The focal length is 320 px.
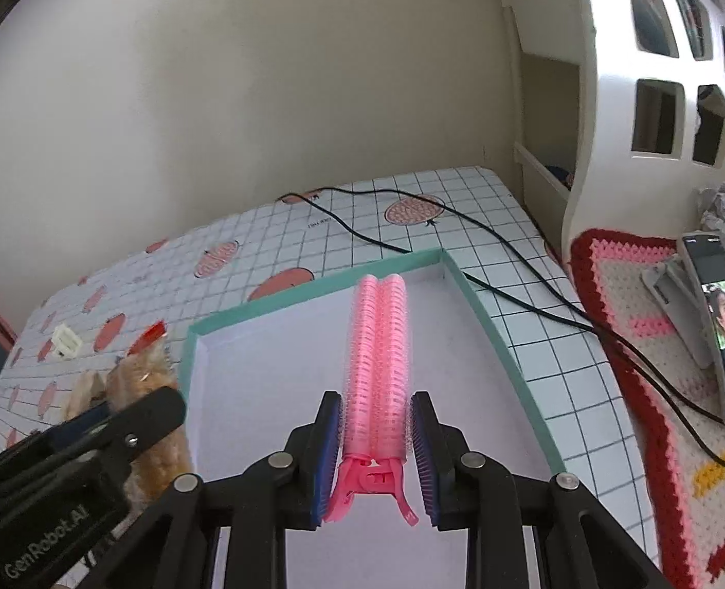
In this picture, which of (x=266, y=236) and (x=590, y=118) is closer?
(x=590, y=118)

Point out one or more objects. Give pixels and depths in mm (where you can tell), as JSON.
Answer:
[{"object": "black cable", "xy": [522, 302]}, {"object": "pink hair roller clip", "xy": [377, 361], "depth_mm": 117}, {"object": "crochet mat", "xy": [675, 469]}]

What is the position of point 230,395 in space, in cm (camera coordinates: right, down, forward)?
(-10.5, 7.8, 22.5)

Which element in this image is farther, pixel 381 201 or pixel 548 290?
pixel 381 201

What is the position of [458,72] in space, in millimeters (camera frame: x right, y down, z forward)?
(139, -335, 374)

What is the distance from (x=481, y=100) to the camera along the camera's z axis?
1.316ft

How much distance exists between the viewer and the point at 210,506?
0.192ft

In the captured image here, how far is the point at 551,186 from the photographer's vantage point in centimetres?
33.2

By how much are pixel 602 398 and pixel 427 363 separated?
127 mm

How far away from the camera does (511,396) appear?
0.165 m

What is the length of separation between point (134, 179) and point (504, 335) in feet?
2.207

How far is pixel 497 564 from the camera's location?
0.127 feet

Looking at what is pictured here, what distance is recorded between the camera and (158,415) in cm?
9.9

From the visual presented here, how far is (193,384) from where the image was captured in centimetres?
22.9

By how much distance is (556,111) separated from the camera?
369 millimetres

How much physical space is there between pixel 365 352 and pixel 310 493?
6.0cm

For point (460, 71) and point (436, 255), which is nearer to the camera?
point (436, 255)

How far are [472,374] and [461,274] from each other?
0.230 feet
